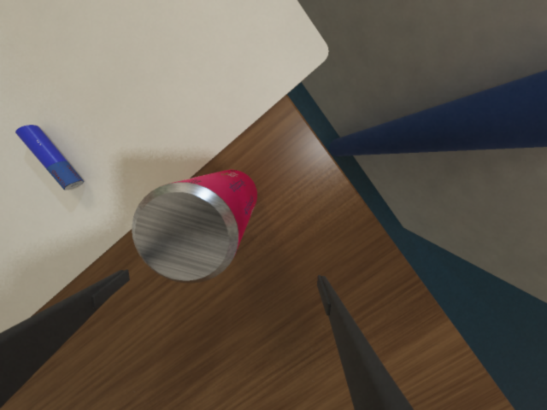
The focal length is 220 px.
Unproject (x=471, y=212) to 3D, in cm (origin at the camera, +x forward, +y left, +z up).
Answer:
(59.2, -54.4, -2.0)

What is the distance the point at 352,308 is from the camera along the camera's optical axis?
264 millimetres

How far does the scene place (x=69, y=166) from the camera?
0.720 ft

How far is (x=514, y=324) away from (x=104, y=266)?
2.12 m

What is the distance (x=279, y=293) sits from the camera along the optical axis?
26.0 centimetres

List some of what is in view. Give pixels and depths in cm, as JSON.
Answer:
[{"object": "can", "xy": [194, 225], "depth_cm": 10.2}, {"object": "battery", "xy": [49, 156], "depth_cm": 21.0}]

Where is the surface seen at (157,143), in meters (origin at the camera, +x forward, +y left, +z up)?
(0.222, 0.120, 0.064)

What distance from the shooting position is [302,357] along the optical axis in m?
0.28

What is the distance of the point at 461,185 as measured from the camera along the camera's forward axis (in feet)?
1.82

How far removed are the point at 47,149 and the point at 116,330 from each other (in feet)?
0.73

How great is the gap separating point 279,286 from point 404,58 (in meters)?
0.51

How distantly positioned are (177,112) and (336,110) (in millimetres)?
853

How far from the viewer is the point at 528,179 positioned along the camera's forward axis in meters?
0.39

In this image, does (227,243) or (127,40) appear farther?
(127,40)

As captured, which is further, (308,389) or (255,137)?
(308,389)

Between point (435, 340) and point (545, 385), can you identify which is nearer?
point (435, 340)

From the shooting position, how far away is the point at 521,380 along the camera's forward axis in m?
1.43

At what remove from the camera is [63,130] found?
0.22 metres
